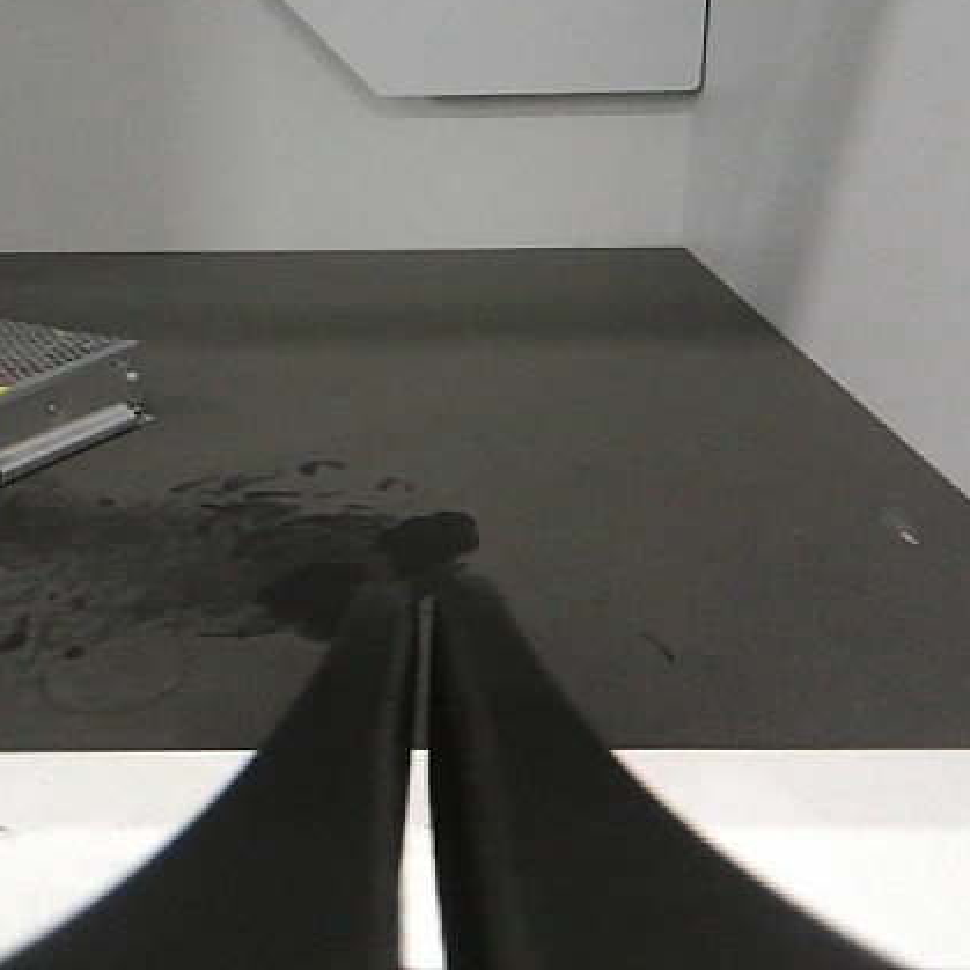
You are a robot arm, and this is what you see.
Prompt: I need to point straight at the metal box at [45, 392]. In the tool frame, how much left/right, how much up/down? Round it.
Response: Left by 0.17 metres and down by 0.12 metres

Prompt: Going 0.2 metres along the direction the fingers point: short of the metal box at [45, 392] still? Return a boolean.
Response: True

